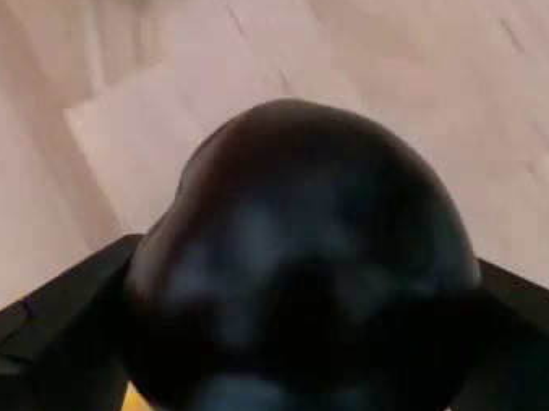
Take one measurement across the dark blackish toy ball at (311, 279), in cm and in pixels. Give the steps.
Physical size ≈ 5.3 cm
Edge pixels: (128, 279), (478, 279)
Size in the image = 478 − 128 = 350 px
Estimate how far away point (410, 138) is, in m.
0.17
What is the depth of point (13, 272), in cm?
18.6
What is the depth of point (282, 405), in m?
0.07
